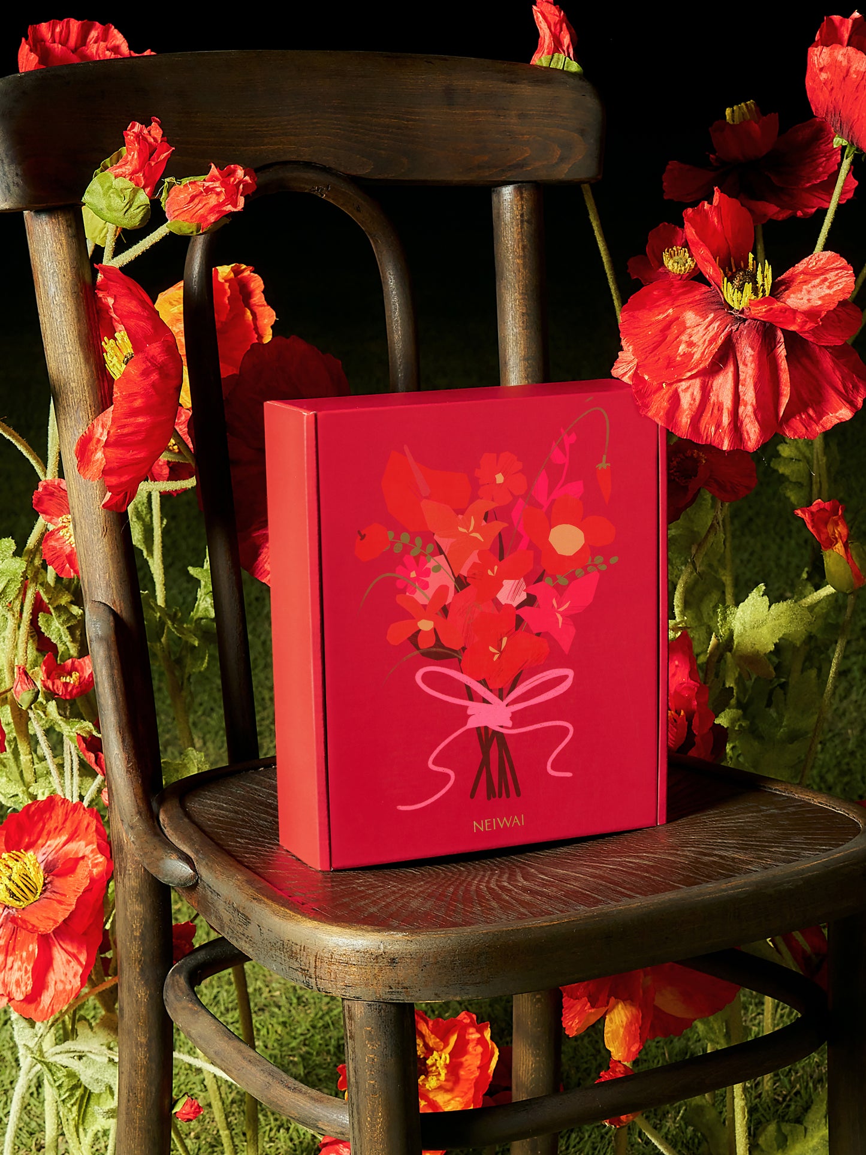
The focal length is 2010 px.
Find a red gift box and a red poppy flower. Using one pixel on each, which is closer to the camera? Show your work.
Red gift box: at (465, 620), depth ≈ 121.0 cm
Red poppy flower: at (249, 427), depth ≈ 139.6 cm
Comparison: 121.0 < 139.6
Closer to the camera: red gift box
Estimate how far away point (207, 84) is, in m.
1.34
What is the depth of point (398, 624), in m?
1.20
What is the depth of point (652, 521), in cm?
126.0
